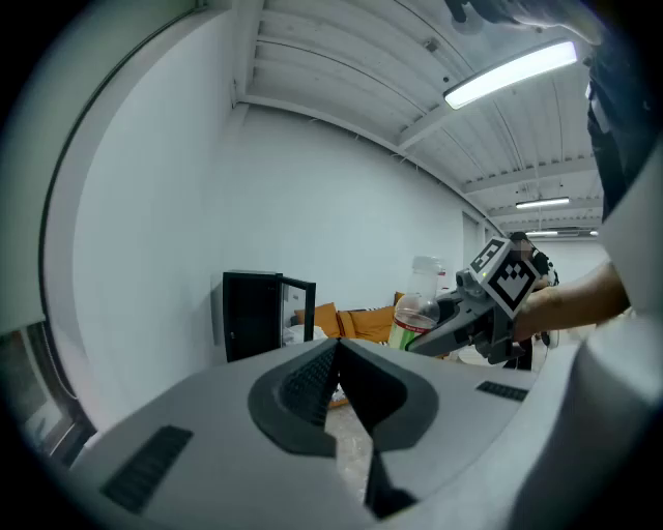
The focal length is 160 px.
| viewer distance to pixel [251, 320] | 1.01 m |
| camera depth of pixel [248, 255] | 1.25 m |
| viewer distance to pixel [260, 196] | 1.28 m |
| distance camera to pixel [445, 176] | 2.20 m |
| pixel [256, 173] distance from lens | 1.25 m |
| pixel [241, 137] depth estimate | 1.16 m |
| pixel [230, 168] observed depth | 1.15 m |
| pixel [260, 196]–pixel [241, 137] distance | 0.69 m |
